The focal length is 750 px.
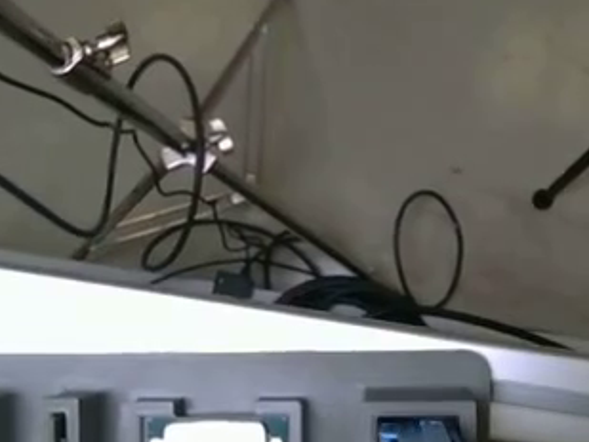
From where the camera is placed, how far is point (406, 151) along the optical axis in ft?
3.736

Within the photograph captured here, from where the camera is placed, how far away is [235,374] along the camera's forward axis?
0.940ft

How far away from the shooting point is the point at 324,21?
1.181m

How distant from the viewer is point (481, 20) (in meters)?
1.154

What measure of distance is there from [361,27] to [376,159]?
203mm

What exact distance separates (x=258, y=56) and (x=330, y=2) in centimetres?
13.7

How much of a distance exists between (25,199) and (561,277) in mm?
810

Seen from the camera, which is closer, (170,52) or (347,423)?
(347,423)

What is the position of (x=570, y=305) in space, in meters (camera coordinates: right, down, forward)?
(0.414, 0.125, 1.079)

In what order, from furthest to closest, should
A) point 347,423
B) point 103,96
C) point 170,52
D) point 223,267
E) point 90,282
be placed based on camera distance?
point 170,52
point 223,267
point 103,96
point 90,282
point 347,423

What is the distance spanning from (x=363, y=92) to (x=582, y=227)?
38.9 cm

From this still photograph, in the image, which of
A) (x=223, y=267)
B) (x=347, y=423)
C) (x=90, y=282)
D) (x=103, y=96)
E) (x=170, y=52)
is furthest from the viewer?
(x=170, y=52)

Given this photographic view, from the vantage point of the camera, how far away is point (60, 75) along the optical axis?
50.5cm

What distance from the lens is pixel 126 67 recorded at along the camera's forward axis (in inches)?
47.47

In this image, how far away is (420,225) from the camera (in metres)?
1.121

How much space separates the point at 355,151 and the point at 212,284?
29.7cm

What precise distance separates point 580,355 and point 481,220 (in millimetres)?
851

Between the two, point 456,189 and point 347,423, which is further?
point 456,189

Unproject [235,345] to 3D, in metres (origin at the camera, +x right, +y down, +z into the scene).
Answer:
(-0.023, 0.049, 0.295)

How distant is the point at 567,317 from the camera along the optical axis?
107.7cm

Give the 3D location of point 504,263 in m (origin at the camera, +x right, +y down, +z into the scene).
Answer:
(0.315, 0.064, 1.099)

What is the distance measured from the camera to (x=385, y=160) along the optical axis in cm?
114.0

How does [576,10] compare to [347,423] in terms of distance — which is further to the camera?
[576,10]
